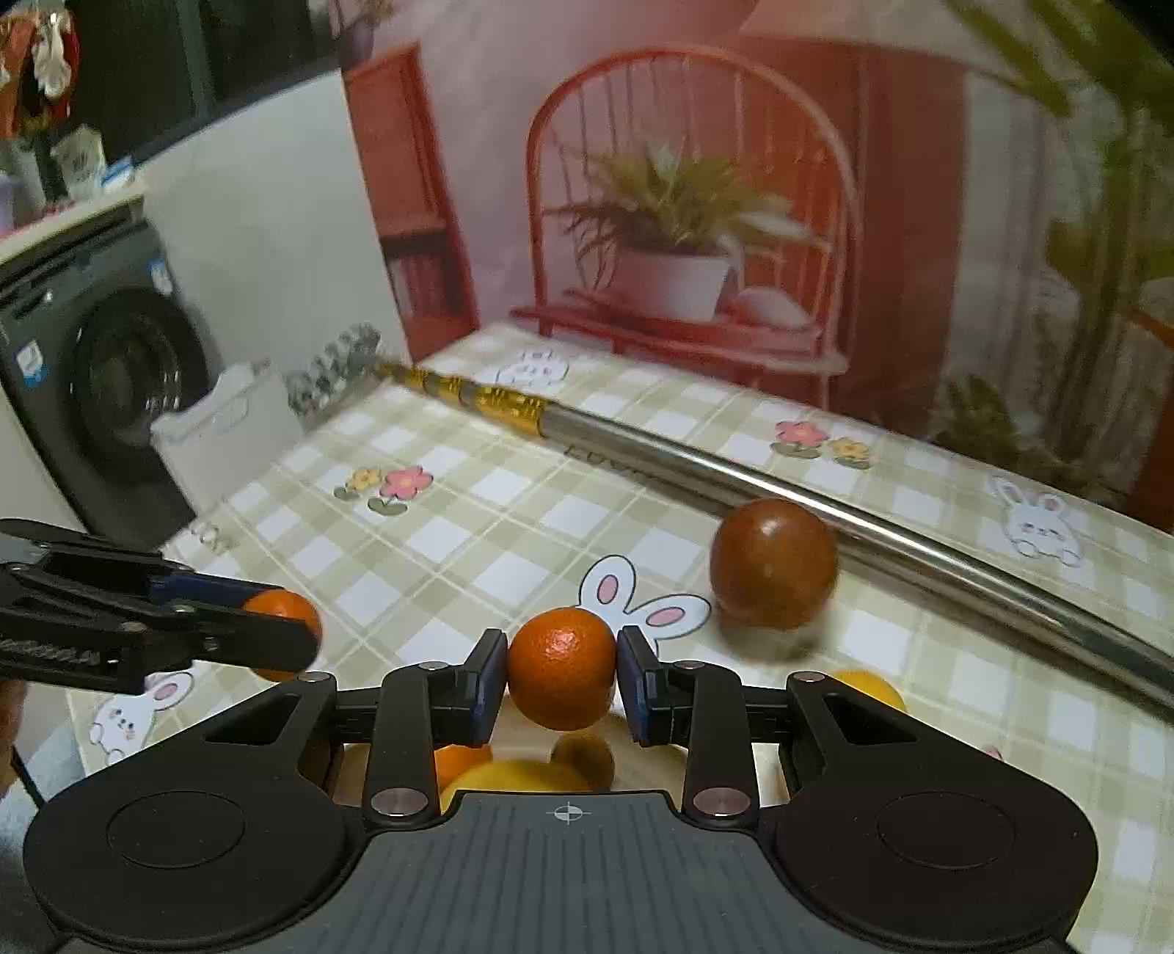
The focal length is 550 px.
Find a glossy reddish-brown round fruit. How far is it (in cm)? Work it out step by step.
Position in the image: (772, 561)
Opposite edges: (764, 629), (783, 499)
Apparent size = √((783 - 764)² + (629 - 499)²) = 131 px
Real size ≈ 6.1 cm
Depth = focal length · real size / apparent size = 550 · 6.1 / 131 = 25.6 cm
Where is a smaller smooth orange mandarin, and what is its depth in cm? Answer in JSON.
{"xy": [560, 679], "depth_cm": 12.7}
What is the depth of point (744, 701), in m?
0.08
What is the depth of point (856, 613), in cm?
25.9
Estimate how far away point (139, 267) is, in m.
0.97
